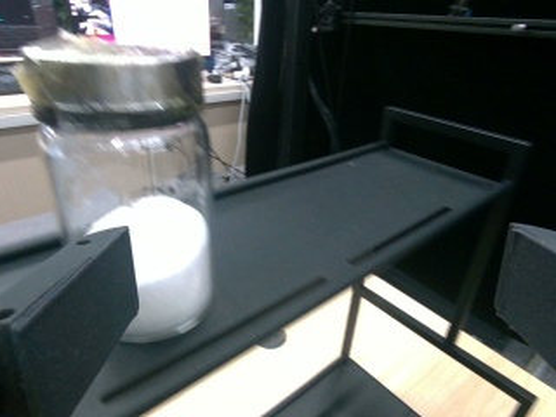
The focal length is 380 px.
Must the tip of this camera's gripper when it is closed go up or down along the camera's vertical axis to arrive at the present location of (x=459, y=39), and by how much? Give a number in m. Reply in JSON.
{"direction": "up", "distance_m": 0.468}

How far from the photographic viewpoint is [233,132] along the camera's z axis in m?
1.887

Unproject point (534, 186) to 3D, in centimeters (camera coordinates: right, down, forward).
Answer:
(65.1, -5.5, 94.0)

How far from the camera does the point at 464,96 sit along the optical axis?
1041 millimetres

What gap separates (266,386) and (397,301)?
274 millimetres

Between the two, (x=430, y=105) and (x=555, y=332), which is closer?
(x=555, y=332)

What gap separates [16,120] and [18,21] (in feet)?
2.966

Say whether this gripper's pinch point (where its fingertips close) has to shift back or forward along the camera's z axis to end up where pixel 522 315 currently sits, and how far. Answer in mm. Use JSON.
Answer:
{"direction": "back", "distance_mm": 28}

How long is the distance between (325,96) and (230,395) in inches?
46.65

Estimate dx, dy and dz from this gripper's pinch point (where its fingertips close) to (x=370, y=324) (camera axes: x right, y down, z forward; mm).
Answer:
(133, 172, 469)

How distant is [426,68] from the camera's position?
43.60 inches

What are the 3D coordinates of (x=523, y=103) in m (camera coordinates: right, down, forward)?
(0.616, -0.264, 0.928)

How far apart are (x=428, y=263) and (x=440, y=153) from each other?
353 mm

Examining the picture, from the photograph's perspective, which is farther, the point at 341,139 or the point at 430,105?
the point at 341,139

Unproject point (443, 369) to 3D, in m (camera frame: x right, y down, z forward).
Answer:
(0.228, 0.221, 0.510)

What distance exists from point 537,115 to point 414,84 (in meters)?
0.363

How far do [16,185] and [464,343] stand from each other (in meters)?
1.405

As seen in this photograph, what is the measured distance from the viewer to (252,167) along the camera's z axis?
149.5 centimetres

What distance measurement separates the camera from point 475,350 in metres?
0.545

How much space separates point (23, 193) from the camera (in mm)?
1314

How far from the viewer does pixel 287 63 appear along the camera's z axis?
48.63 inches

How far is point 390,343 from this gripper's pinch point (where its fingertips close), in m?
0.499

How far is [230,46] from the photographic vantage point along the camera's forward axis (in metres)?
2.007

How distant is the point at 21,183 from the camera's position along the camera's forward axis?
1300mm

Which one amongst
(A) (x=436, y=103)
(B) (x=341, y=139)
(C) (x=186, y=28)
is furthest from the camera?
(C) (x=186, y=28)

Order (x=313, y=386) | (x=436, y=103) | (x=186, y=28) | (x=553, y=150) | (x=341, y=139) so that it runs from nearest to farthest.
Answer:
(x=313, y=386) → (x=553, y=150) → (x=436, y=103) → (x=341, y=139) → (x=186, y=28)

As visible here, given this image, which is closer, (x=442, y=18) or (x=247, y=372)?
(x=247, y=372)
